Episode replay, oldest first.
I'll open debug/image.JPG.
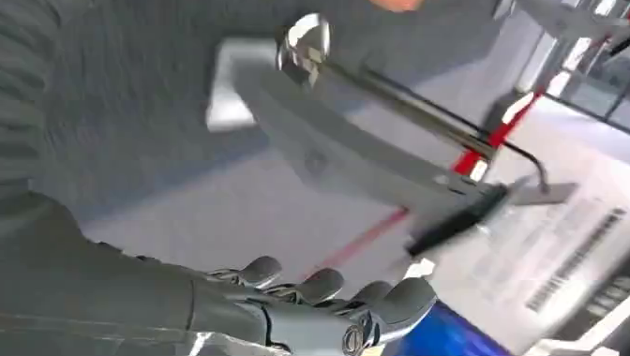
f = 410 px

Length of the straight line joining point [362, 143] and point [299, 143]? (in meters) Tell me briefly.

Just about 0.21 meters.

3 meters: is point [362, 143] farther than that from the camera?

No.

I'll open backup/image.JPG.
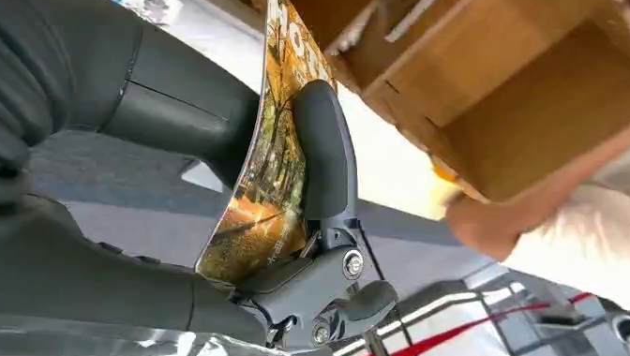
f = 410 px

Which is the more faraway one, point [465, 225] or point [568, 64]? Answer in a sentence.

I'd go with point [465, 225].

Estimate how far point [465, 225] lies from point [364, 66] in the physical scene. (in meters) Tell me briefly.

Close to 0.46 meters.

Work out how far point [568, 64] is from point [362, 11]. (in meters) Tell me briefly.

Best guess: 0.13 meters.

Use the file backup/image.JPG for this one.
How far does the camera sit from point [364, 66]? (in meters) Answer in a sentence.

The depth is 0.18 meters.

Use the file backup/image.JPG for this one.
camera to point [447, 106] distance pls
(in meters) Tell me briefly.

0.24 meters from the camera.

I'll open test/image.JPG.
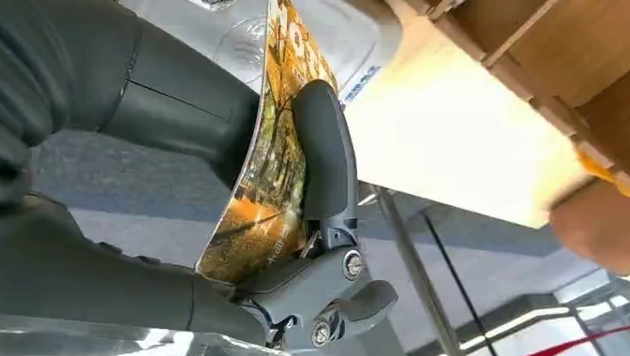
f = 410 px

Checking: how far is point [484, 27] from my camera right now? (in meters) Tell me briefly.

0.14 meters from the camera.

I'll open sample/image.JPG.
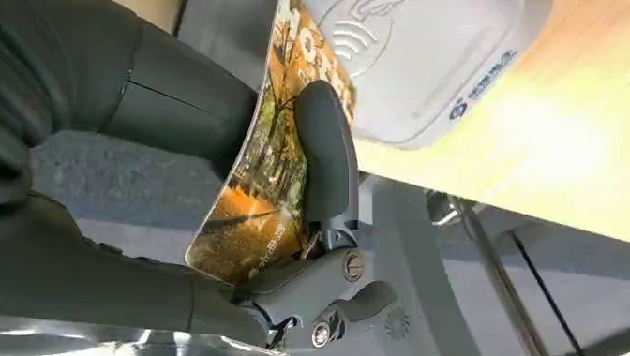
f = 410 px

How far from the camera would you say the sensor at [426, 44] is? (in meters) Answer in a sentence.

It's roughly 0.14 meters from the lens.

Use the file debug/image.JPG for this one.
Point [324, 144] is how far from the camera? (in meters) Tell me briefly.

Roughly 1.25 meters from the viewpoint.

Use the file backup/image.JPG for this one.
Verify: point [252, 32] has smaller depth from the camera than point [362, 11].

No.

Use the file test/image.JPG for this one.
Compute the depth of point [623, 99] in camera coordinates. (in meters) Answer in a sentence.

Its depth is about 0.18 meters.

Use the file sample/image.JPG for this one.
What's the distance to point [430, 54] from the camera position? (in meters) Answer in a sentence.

That's 0.15 meters.

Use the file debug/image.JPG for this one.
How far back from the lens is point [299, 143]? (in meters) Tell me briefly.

1.32 meters.

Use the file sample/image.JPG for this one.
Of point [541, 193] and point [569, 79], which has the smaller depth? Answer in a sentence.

It's point [569, 79].

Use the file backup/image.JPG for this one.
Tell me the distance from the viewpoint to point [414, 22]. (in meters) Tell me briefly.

Somewhere near 0.16 meters.

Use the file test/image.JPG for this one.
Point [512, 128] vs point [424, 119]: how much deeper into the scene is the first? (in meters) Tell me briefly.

Just about 0.05 meters.

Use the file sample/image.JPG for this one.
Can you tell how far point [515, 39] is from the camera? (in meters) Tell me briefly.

0.15 meters.

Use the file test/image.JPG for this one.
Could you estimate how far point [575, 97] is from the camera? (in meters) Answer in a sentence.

It's about 0.19 meters away.

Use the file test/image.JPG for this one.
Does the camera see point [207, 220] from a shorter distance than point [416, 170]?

No.

